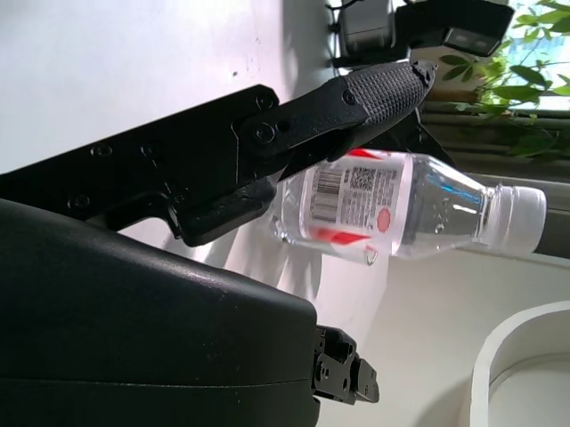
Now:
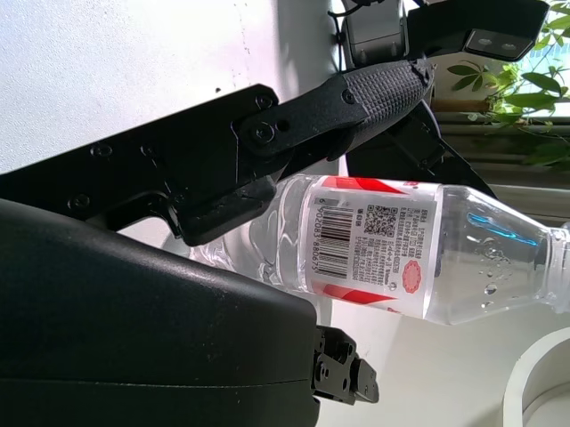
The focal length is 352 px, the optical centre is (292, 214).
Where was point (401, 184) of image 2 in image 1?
[379, 152]
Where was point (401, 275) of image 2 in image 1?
[376, 219]
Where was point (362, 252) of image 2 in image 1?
[348, 202]
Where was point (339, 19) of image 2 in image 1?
[336, 11]
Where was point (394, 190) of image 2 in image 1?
[373, 157]
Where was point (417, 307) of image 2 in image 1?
[387, 244]
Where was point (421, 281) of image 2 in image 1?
[390, 223]
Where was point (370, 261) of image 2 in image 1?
[353, 208]
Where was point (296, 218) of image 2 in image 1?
[297, 177]
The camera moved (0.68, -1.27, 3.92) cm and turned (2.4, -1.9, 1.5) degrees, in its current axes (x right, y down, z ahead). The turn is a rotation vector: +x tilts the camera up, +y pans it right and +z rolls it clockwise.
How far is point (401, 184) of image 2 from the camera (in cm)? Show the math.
Match in image 1: (379, 152)
Lens distortion: small
Without the rotation = (379, 152) rotated by (-2.4, 1.9, -1.5) degrees = (389, 164)
Shift in y = 164 - 184 = -20 px
Pixels from centre = 164 - 214 = -50 px
Depth = (focal length * move down - pixels from centre * move ahead) / shift = (352 * (-1.27) - (-50) * 3.92) / (-20) = (-447.04 - (-196)) / (-20) = -251.04 / (-20) = 12.6 cm
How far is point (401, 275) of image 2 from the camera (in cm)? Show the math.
Match in image 1: (376, 219)
Lens distortion: small
Without the rotation = (376, 219) rotated by (-2.4, 1.9, -1.5) degrees = (389, 231)
Shift in y = 231 - 275 = -44 px
Pixels from centre = 231 - 214 = 17 px
Depth = (focal length * move down - pixels from centre * move ahead) / shift = (352 * (-1.27) - 17 * 3.92) / (-44) = (-447.04 - 66.64) / (-44) = -513.68 / (-44) = 11.7 cm
